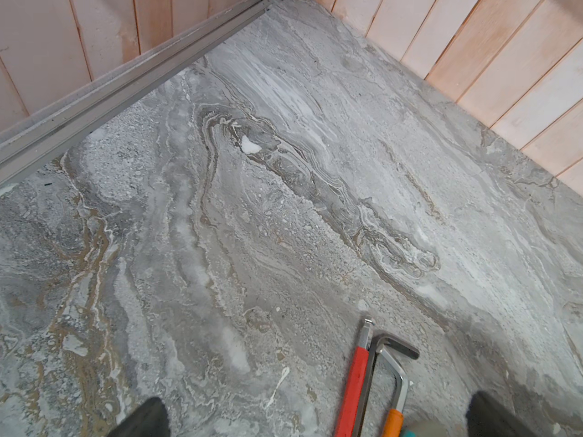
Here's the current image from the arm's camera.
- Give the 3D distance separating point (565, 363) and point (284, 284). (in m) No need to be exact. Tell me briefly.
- Estimated: 0.32 m.
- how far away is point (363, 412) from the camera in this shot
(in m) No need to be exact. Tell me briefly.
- Approximately 0.22 m.
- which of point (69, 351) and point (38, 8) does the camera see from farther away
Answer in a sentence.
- Point (38, 8) is further away.
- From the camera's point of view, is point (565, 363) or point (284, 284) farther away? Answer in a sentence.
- Point (565, 363) is the farther one.
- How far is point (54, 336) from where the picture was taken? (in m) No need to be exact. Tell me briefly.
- Maybe 0.20 m.
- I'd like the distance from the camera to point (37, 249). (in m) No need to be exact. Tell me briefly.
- Maybe 0.22 m.
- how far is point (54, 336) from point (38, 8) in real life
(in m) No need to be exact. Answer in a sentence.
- They're about 0.25 m apart.
